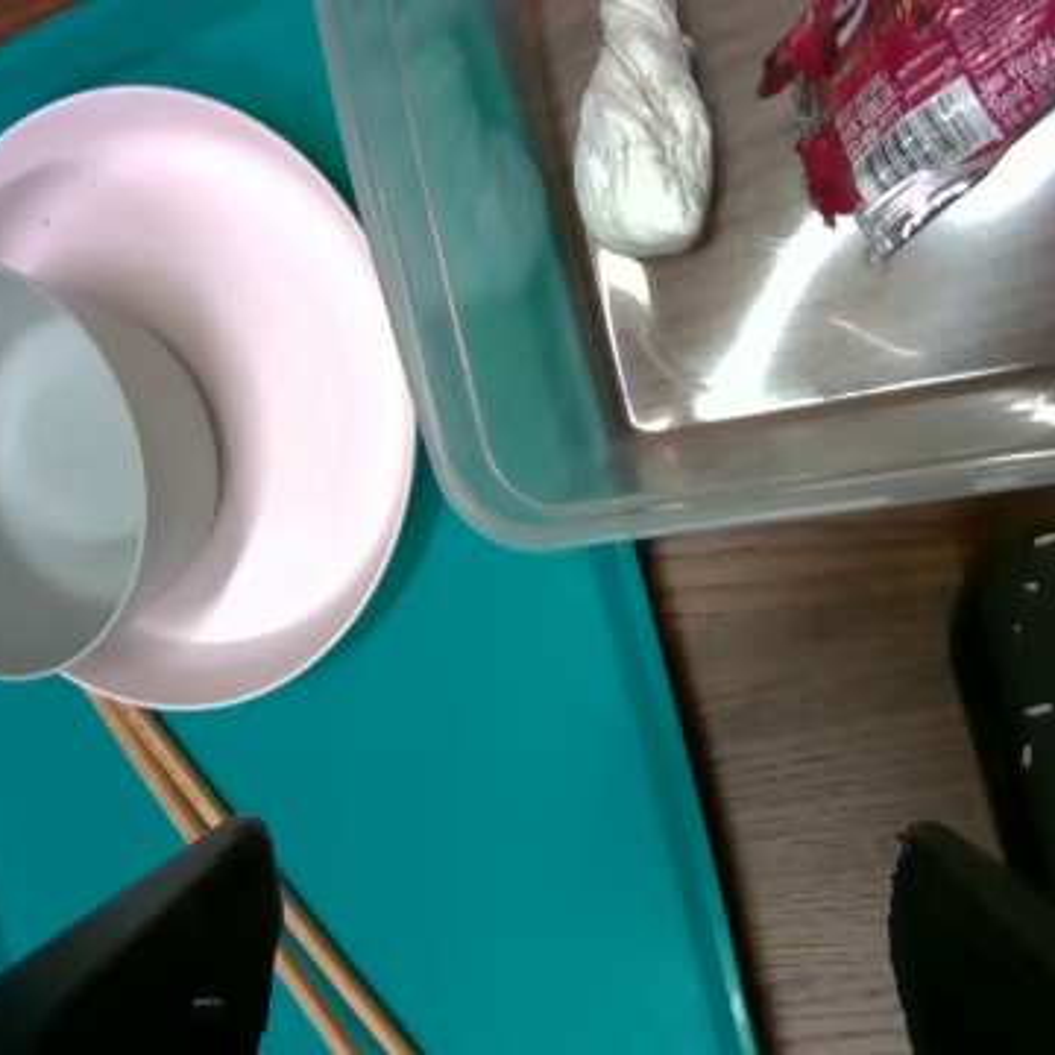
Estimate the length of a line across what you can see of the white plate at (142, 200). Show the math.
True size: about 18.4 cm
Edge pixels: (89, 91), (293, 674)
Apparent size = sqrt((293 - 89)^2 + (674 - 91)^2) = 618 px
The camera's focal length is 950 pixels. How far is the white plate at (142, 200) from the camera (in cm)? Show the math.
Distance from the camera = focal length * true size / apparent size = 950 * 18.4 / 618 = 28.3 cm
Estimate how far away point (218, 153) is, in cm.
28.1
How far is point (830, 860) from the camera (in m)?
0.27
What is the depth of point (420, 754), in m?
0.30
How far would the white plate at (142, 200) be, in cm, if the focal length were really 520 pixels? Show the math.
Distance from the camera = focal length * true size / apparent size = 520 * 18.4 / 618 = 15.5 cm
